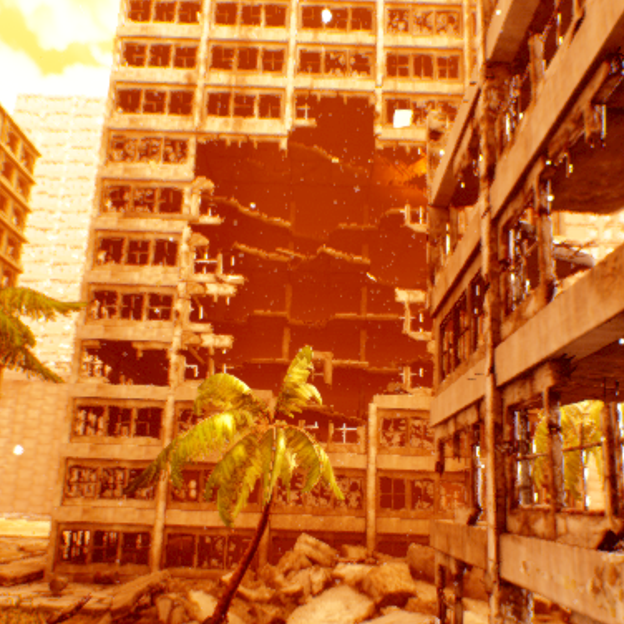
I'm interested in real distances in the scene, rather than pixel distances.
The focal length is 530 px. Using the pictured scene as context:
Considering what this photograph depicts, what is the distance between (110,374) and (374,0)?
2686 cm

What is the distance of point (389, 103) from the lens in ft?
109

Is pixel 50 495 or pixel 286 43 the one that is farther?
pixel 50 495

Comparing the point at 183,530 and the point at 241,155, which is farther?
the point at 241,155

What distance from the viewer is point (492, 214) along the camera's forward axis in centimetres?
965

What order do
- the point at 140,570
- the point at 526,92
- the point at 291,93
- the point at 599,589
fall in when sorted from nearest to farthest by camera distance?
1. the point at 599,589
2. the point at 526,92
3. the point at 140,570
4. the point at 291,93

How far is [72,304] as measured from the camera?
16704 millimetres

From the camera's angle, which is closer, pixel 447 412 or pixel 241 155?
pixel 447 412

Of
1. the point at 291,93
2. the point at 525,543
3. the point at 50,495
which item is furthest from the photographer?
the point at 50,495

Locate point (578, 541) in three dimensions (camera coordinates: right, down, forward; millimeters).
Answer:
(3011, 2601, 5618)

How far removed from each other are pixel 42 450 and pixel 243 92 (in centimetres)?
5765

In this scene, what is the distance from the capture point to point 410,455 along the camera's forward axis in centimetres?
2520

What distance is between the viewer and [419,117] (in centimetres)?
3415

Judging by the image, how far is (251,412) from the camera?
47.2ft

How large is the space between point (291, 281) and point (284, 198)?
606 cm

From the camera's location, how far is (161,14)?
1347 inches

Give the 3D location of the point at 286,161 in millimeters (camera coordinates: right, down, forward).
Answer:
(-1757, -10090, 38968)

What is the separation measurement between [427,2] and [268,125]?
40.3ft

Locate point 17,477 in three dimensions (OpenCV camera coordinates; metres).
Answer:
(-38.72, 21.92, 67.99)

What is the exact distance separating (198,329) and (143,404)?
183 inches

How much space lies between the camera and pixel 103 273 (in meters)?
28.5

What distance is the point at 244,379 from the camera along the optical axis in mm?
36538

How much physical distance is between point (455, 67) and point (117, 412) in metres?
29.0
